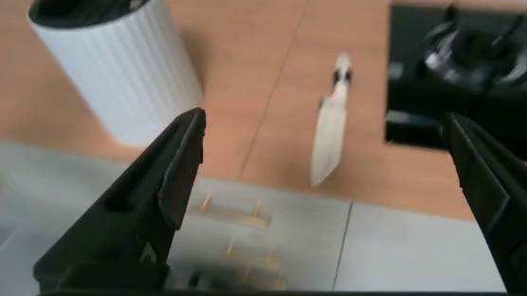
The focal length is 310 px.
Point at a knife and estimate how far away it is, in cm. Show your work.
Pixel: (334, 103)
Opposite edges: (317, 118), (345, 121)
Span in pixels = sqrt((345 - 317)**2 + (121 - 118)**2) = 28 px
Physical span ~ 4.4 cm
Depth = focal length * physical span / span in pixels = 310 * 4.4 / 28 = 48.7 cm
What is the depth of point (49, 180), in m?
0.590
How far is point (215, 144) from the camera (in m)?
0.470
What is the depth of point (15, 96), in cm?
55.2
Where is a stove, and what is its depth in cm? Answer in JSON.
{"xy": [506, 68], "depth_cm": 54.3}
